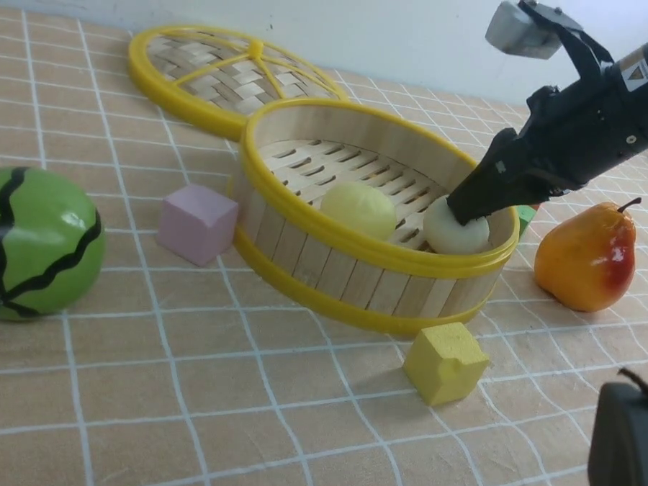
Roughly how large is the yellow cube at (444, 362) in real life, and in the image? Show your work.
True size ≈ 5.1 cm
Opposite edges: (421, 330), (467, 394)
Size in pixels = √((467 − 421)² + (394 − 330)²) = 79 px
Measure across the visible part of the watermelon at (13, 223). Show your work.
True size ≈ 7.2 cm
Opposite edges: (2, 168), (34, 317)
Size in pixels = √((34 − 2)² + (317 − 168)²) = 152 px
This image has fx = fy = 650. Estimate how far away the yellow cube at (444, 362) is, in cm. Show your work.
Distance from the camera = focal length × true size / size in pixels = 650 × 5.1 / 79 = 42.0 cm
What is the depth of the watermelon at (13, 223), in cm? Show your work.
Distance from the camera = focal length × true size / size in pixels = 650 × 7.2 / 152 = 30.8 cm
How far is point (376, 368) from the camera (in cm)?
40.8
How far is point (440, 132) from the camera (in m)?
0.79
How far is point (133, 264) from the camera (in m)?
0.40
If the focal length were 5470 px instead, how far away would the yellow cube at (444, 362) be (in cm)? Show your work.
Distance from the camera = focal length × true size / size in pixels = 5470 × 5.1 / 79 = 353.1 cm
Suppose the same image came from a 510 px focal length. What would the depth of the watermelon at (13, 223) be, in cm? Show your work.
Distance from the camera = focal length × true size / size in pixels = 510 × 7.2 / 152 = 24.2 cm
